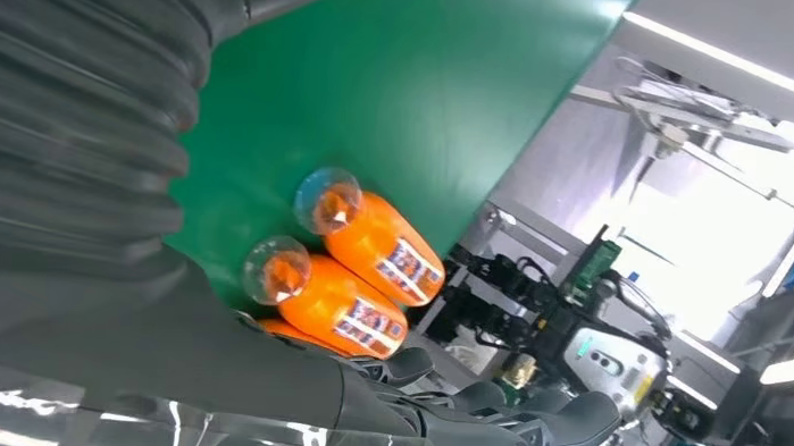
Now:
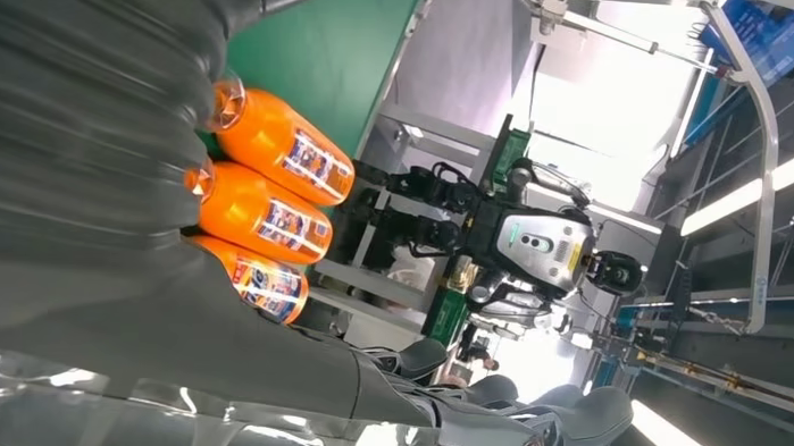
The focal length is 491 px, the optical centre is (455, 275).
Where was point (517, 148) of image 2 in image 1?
[606, 257]
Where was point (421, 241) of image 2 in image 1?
[489, 329]
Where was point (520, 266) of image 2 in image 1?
[584, 382]
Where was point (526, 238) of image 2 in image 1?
[596, 356]
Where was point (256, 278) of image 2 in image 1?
hidden
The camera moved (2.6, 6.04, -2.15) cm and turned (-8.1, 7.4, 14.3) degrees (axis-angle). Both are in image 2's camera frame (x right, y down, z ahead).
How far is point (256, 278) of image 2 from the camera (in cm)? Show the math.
In image 1: hidden, so can't triangulate
Depth by eye ≈ 48.7 cm
